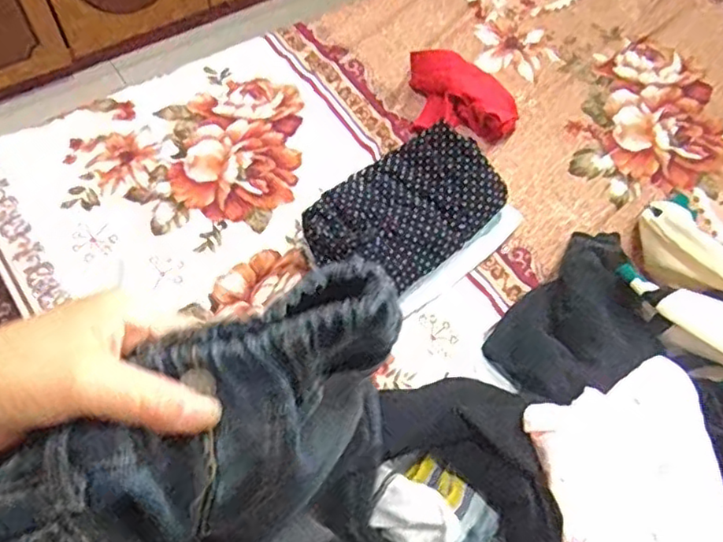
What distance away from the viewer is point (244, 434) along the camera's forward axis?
0.976ft

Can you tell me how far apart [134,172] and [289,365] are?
62.1 cm

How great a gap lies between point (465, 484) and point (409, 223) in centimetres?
30.1

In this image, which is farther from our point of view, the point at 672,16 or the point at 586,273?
the point at 672,16

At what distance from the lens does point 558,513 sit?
57.7cm

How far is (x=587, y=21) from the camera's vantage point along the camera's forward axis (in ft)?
3.393

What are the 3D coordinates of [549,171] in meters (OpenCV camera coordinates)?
(0.270, -0.143, 0.909)

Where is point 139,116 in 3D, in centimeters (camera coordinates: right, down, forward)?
(-31.4, -21.7, 89.1)

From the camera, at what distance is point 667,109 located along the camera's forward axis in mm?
982

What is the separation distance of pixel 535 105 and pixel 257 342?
780 millimetres

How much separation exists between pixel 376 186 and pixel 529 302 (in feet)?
0.767

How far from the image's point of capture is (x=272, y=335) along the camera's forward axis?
0.293 meters

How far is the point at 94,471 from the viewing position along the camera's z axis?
0.858ft

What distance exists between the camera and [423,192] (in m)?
0.771

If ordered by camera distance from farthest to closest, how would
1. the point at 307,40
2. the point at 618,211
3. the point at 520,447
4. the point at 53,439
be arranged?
the point at 307,40
the point at 618,211
the point at 520,447
the point at 53,439

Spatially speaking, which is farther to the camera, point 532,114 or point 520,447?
point 532,114

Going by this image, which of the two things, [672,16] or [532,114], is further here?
[672,16]

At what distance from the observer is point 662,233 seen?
31.20 inches

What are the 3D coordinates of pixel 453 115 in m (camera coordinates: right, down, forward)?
(0.132, -0.224, 0.909)

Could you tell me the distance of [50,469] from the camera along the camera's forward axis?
26.3 cm

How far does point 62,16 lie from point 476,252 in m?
1.107

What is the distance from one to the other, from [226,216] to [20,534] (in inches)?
22.72

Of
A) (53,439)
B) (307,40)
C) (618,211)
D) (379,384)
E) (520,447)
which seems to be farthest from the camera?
(307,40)
